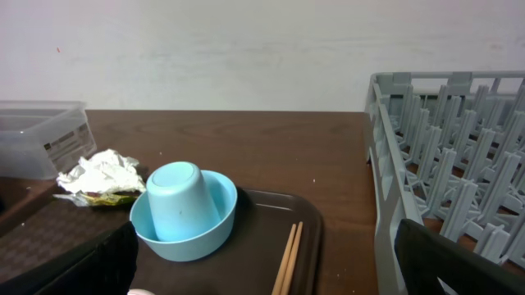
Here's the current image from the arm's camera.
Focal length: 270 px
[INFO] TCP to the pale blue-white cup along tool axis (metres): 0.141
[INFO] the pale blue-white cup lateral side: left
